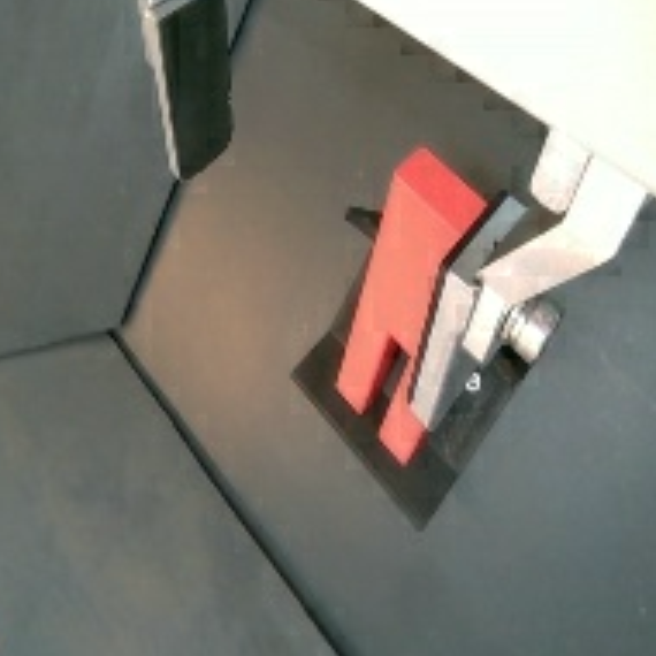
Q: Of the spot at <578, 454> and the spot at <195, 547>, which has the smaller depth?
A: spot at <578, 454>
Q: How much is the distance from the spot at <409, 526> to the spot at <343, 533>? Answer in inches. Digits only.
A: 2.1
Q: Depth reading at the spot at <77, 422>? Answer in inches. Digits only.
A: 18.5
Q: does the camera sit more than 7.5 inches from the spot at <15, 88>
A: yes
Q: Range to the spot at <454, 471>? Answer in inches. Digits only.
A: 14.6
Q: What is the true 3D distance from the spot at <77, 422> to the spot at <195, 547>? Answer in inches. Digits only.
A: 5.6
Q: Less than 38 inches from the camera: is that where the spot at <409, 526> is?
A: yes
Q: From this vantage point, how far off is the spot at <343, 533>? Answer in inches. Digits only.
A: 16.4
